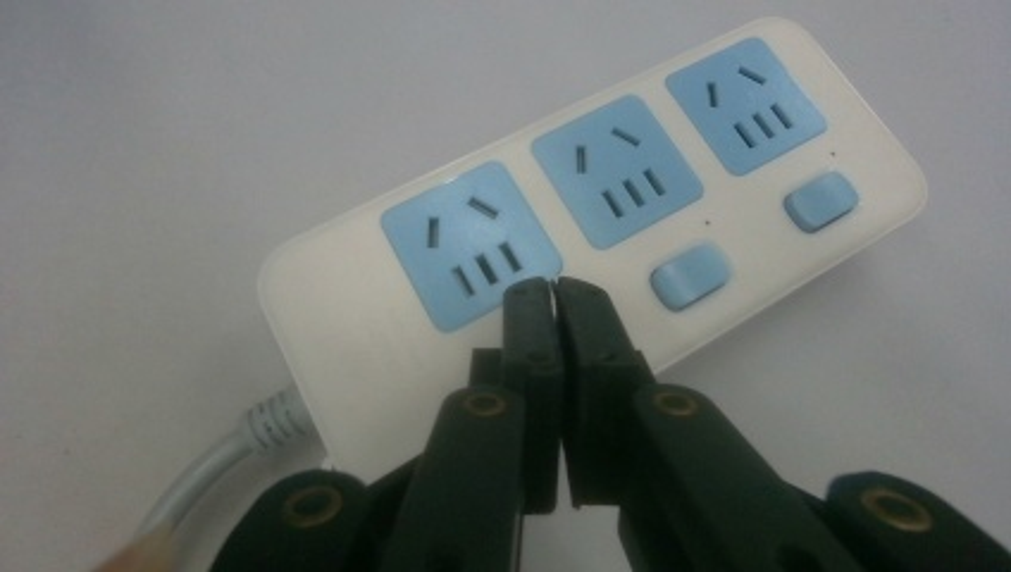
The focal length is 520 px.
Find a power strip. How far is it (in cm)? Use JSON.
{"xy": [704, 184], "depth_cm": 13.2}
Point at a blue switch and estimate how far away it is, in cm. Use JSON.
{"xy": [690, 277], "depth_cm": 12.4}
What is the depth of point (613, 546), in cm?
13.6
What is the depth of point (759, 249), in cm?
12.8
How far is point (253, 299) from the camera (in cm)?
15.0
